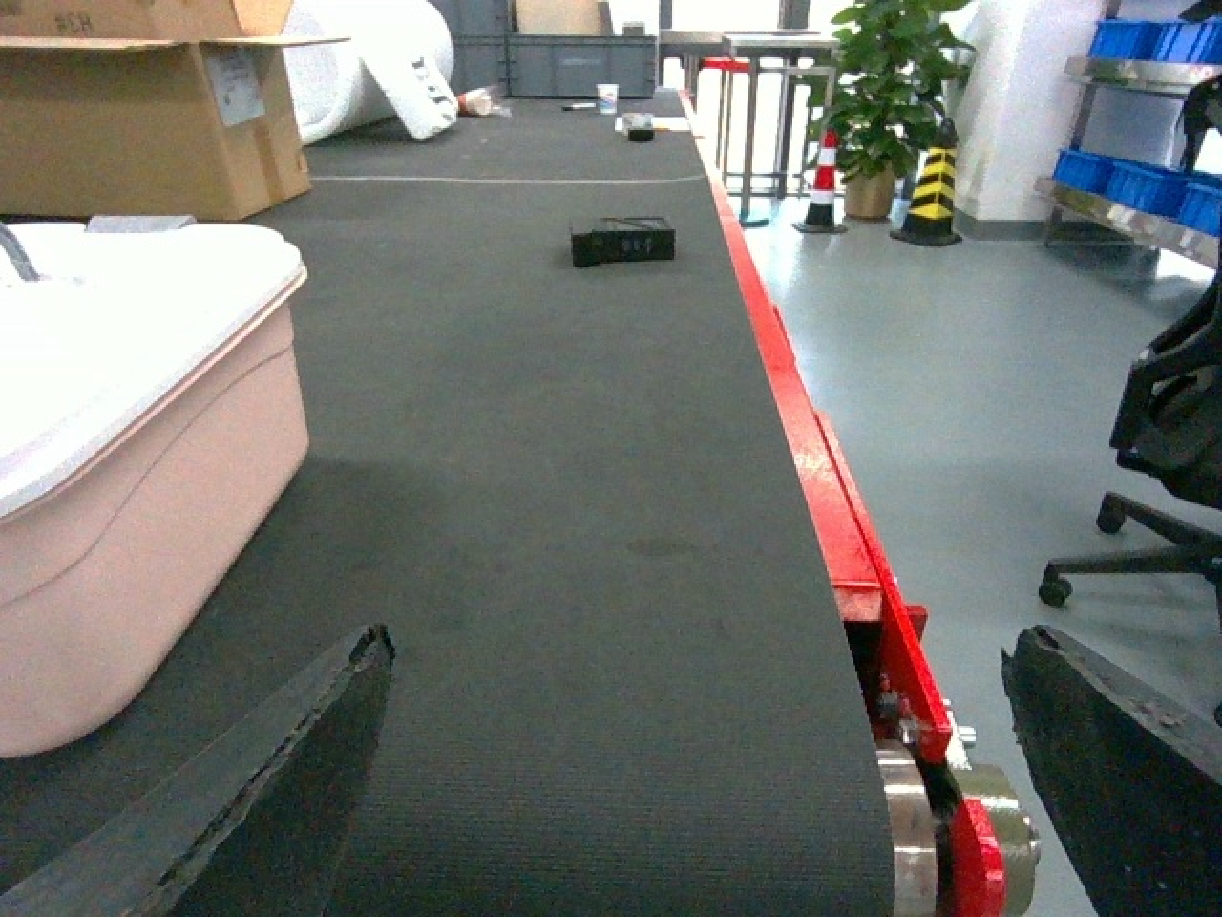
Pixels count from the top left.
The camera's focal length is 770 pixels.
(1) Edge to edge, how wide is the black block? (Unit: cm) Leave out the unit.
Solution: 6.3
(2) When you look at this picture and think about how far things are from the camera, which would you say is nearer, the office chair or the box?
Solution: box
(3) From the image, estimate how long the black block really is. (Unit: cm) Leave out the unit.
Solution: 13.5
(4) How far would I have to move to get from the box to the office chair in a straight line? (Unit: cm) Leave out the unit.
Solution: 160.8
